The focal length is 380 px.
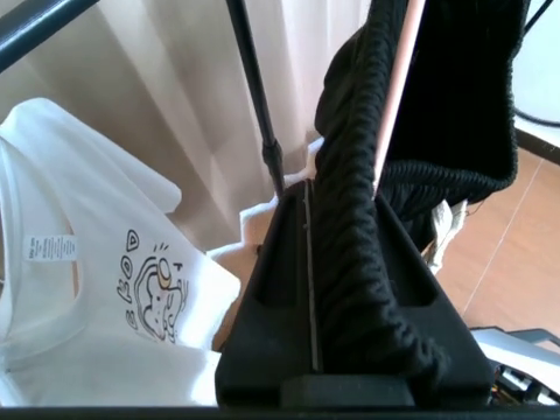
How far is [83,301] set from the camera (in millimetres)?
417

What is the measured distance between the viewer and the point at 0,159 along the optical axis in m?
0.32

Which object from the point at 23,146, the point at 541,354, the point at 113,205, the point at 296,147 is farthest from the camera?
the point at 296,147

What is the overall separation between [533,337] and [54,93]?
1213mm

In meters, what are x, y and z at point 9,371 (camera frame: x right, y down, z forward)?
(-0.230, 0.138, 0.336)

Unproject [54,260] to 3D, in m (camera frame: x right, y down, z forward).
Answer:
(-0.215, 0.048, 0.374)

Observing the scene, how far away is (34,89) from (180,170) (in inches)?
15.43

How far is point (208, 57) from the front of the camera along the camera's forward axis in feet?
2.47

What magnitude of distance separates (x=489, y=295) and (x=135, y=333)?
47.19 inches

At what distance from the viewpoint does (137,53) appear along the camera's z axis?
614 mm

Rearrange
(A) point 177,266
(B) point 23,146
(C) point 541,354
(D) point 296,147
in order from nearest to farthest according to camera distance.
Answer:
(B) point 23,146, (A) point 177,266, (C) point 541,354, (D) point 296,147

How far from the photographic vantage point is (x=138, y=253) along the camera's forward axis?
0.56 meters

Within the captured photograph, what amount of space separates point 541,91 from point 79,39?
1.41 meters

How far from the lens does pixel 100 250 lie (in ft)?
1.51

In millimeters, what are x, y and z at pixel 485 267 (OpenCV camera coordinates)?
(739, 207, 1322)

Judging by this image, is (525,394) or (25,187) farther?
(525,394)

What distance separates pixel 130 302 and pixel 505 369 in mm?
982

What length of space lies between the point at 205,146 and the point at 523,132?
124.4 centimetres

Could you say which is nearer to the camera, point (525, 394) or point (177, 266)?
point (177, 266)

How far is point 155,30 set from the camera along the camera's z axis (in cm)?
62.1

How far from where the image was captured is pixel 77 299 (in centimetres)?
40.8

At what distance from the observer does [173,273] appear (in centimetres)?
66.5
